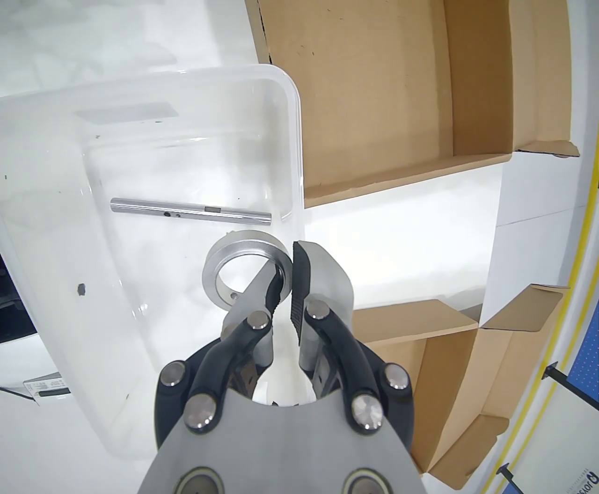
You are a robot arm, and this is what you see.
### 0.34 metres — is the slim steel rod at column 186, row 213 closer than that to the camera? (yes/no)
Yes.

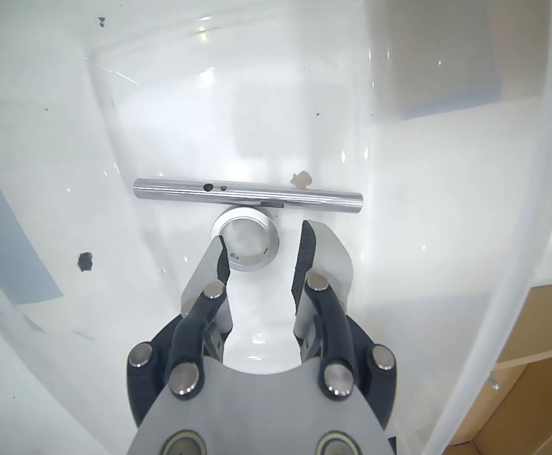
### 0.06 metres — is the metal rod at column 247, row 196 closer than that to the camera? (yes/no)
No.

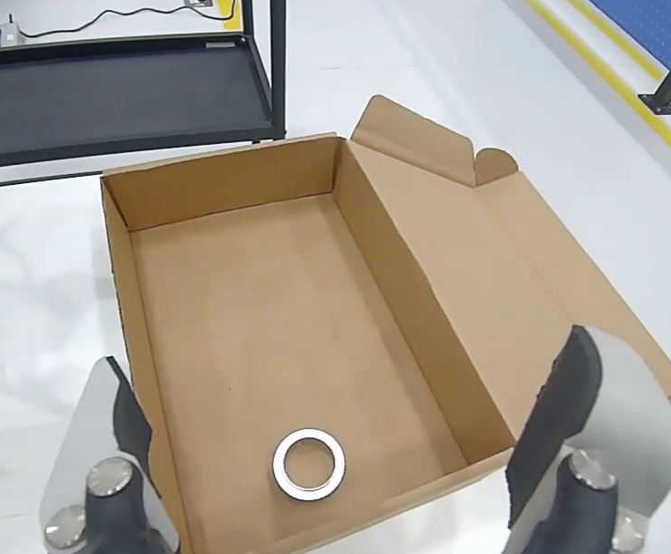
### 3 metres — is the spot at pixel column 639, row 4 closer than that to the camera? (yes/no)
Yes.

